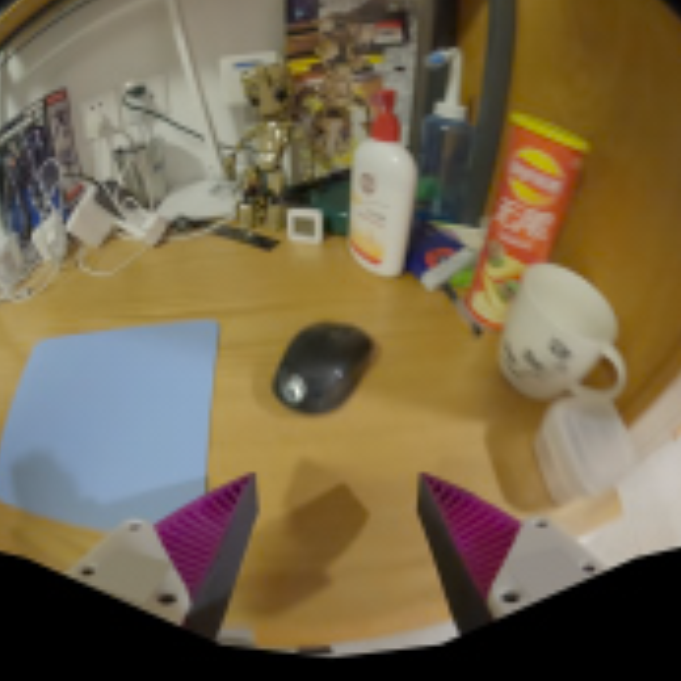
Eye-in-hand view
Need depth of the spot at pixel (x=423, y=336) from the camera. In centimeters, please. Its depth is about 32 centimeters.
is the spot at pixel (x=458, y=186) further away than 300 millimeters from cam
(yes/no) yes
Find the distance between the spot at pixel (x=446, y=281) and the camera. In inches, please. That's 14 inches.
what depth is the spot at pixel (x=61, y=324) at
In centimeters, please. Maybe 33 centimeters.
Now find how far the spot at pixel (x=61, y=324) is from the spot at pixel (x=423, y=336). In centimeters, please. 43 centimeters
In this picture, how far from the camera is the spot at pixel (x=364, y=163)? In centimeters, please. Depth: 30 centimeters.
